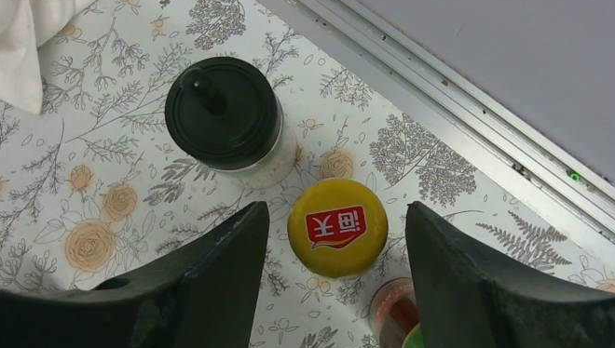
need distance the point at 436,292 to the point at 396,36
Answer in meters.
0.329 meters
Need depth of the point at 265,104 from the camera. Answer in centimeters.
22.4 centimeters
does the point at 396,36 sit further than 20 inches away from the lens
No
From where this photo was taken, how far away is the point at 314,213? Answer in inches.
5.1 inches
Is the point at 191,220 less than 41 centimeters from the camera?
Yes
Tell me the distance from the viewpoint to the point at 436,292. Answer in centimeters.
10.0 centimeters
